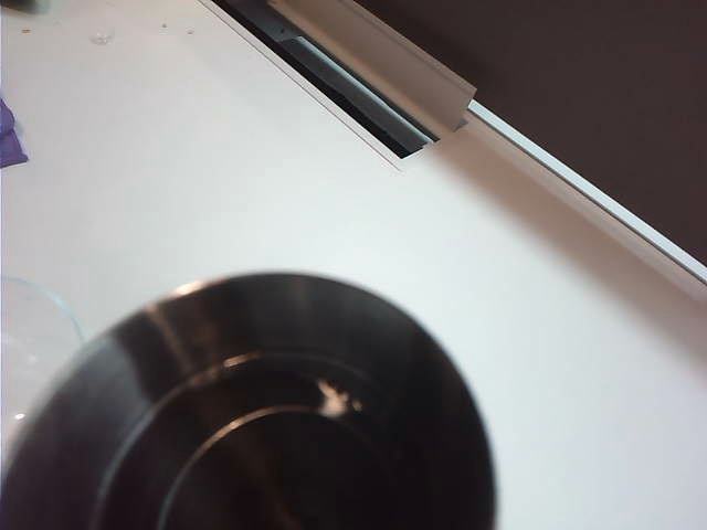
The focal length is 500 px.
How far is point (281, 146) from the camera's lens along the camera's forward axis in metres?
0.493

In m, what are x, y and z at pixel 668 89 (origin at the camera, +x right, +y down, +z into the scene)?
(0.260, -0.146, 0.424)

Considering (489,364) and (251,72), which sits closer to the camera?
(489,364)

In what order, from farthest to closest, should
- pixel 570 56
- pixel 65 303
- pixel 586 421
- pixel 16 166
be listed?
1. pixel 570 56
2. pixel 16 166
3. pixel 586 421
4. pixel 65 303

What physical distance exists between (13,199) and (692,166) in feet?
1.843

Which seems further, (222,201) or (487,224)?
(487,224)

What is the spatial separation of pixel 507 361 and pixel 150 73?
44.7 cm

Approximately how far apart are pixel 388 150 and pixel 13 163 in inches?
13.11

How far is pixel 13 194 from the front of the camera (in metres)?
0.394

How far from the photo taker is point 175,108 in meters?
0.495

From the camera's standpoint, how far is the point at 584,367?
40.3 centimetres

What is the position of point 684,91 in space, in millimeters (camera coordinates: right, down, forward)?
(268, -143, 416)

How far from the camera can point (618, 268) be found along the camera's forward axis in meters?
0.481

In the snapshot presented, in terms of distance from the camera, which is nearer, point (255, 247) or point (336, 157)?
point (255, 247)

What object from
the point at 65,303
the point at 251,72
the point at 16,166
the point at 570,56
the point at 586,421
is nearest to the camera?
the point at 65,303

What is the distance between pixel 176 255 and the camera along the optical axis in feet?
1.280

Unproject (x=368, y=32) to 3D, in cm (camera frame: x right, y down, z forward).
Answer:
(1.0, -27.0, 59.0)

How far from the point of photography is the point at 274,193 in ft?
1.483

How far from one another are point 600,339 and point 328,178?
0.279 meters

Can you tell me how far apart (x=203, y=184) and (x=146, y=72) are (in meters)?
0.172

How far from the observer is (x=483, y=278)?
1.440 feet

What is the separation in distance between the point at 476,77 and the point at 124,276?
410 mm

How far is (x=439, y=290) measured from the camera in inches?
16.58
